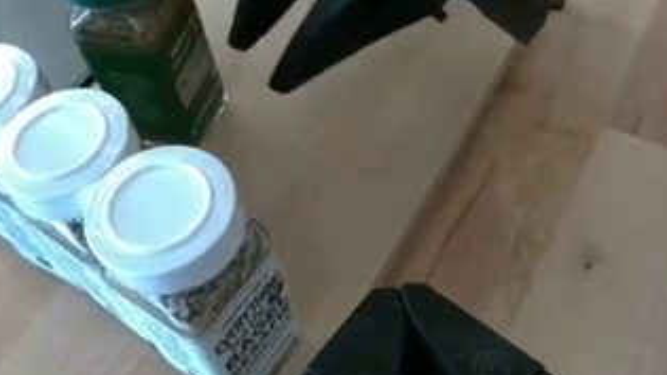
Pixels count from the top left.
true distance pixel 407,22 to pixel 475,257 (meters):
0.12
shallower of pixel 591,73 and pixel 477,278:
pixel 477,278
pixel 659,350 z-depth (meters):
0.31
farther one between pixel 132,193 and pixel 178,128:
pixel 178,128
